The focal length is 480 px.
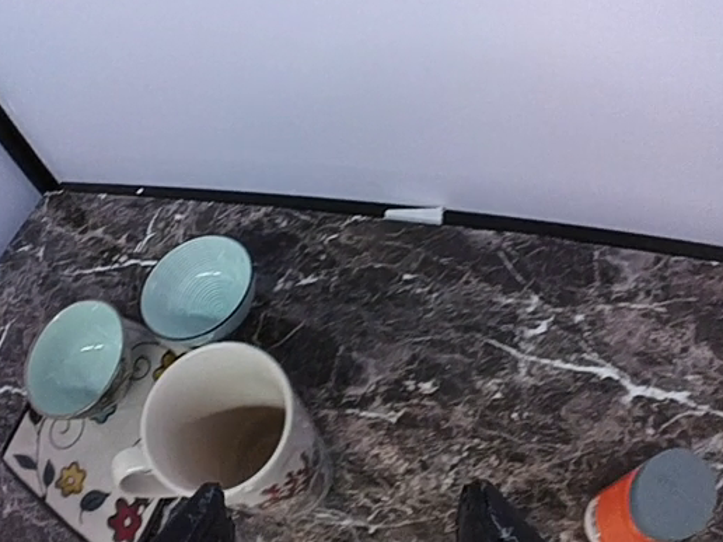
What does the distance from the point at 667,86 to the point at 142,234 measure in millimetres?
573

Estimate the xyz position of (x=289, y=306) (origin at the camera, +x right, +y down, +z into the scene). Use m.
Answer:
(-0.068, 0.033, 0.447)

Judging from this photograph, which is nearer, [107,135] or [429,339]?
[429,339]

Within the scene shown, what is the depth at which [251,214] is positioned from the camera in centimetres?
52.8

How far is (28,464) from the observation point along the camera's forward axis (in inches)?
14.59

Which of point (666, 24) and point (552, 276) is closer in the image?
point (666, 24)

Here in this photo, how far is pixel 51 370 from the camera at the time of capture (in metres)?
0.382

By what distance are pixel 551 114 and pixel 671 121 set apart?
106 mm

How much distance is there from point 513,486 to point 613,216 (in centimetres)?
27.9

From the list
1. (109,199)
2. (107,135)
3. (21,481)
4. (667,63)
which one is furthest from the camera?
(109,199)

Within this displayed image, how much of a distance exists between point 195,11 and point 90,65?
18.5 cm

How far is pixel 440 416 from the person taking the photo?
0.362 meters

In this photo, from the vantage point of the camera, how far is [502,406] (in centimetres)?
35.6

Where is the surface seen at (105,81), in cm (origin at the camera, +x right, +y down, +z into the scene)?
(-30.1, -22.3, 48.2)

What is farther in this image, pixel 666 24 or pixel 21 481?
pixel 21 481

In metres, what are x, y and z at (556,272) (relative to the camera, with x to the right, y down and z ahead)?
(0.179, 0.002, 0.417)

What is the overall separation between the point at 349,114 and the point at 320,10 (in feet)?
0.357

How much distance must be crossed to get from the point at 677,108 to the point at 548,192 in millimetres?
154

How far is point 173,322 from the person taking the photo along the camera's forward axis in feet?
1.344

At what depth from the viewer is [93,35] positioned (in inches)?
16.73

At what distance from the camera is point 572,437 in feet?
1.082

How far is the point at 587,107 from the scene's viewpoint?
351 millimetres

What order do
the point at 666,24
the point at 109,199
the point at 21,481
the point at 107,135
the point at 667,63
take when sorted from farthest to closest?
the point at 109,199
the point at 107,135
the point at 21,481
the point at 667,63
the point at 666,24
